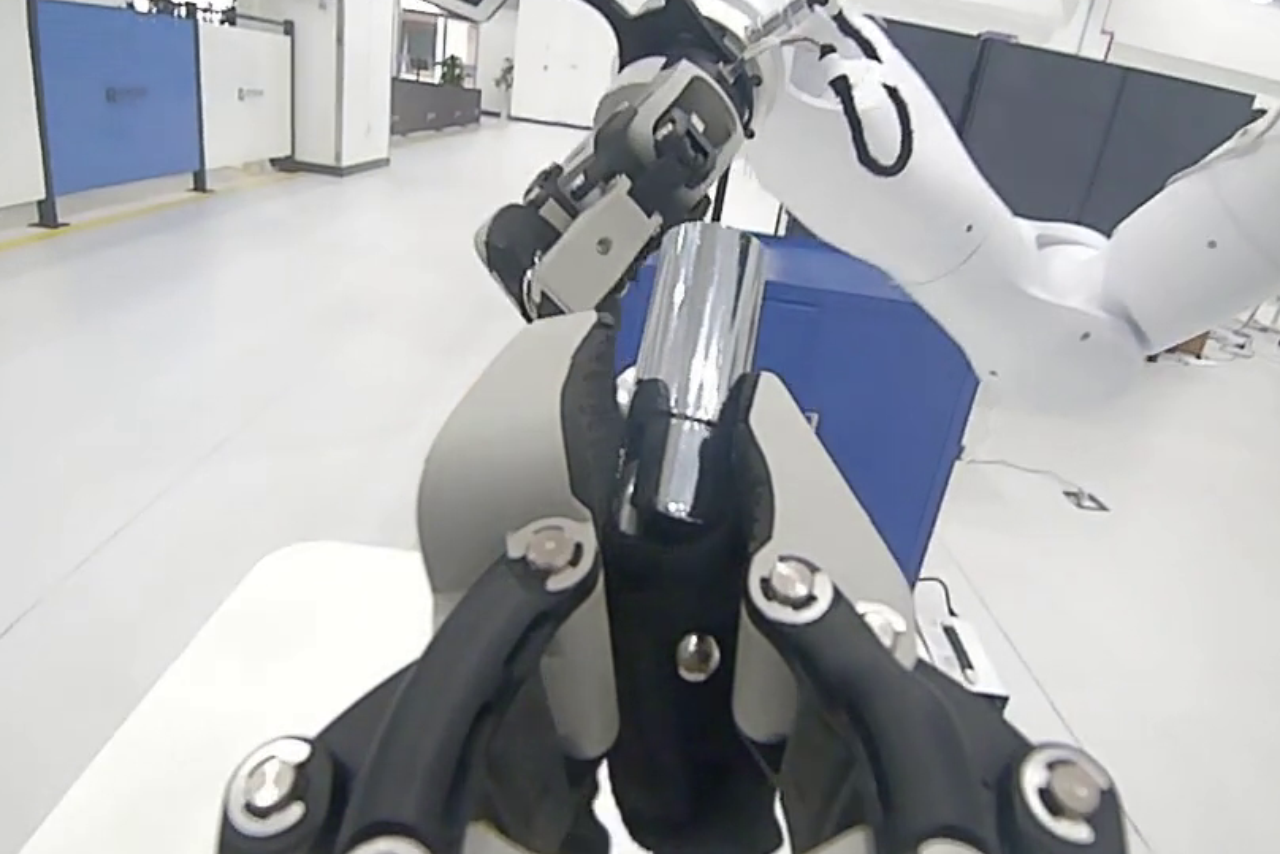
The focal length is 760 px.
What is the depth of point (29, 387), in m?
2.120
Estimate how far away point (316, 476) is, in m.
1.952
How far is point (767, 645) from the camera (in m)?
0.086
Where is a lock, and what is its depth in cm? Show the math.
Position in the image: (705, 324)
Opposite edges: (658, 507), (724, 228)
Size in the image = √((724 − 658)² + (507 − 228)²) = 287 px
True size ≈ 4.6 cm
Depth = focal length × true size ÷ size in the image = 760 × 4.6 ÷ 287 = 12.2 cm
